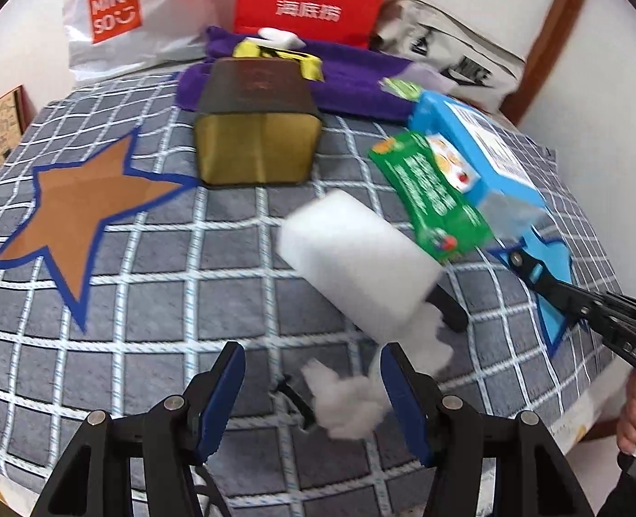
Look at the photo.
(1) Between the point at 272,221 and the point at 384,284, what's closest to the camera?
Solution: the point at 384,284
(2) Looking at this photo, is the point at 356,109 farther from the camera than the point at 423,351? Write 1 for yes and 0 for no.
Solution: 1
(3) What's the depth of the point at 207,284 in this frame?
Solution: about 14.5 cm
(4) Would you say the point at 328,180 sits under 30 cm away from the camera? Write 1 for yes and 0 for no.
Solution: 1
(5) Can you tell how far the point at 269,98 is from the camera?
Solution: about 15.3 cm
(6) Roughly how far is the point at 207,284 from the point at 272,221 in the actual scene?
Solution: about 5.9 cm
